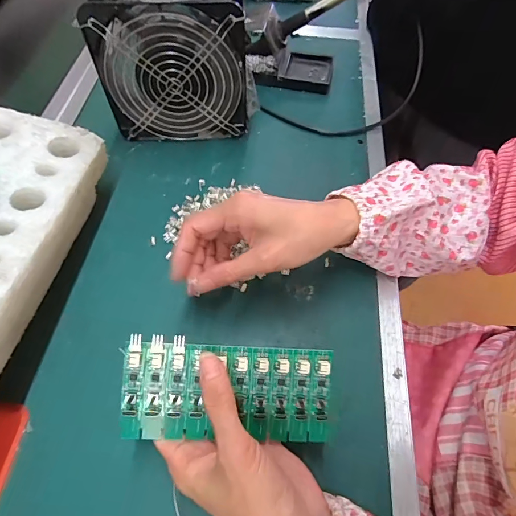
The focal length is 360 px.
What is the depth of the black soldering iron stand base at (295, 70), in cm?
51.1
